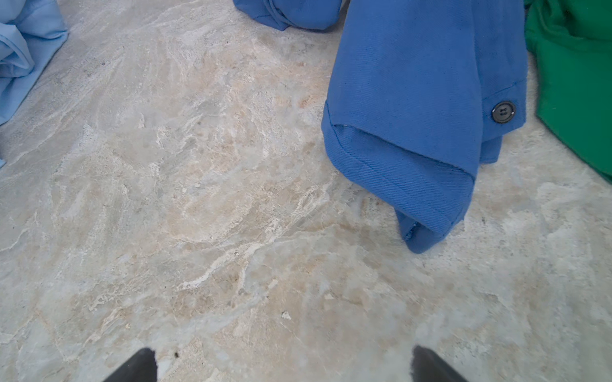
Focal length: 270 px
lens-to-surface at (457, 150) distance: 23.0 centimetres.
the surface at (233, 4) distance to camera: 43.4 centimetres.
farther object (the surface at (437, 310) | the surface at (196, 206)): The surface at (196, 206).
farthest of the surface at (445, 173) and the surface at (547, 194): The surface at (547, 194).
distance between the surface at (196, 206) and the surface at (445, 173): 24.4 centimetres.
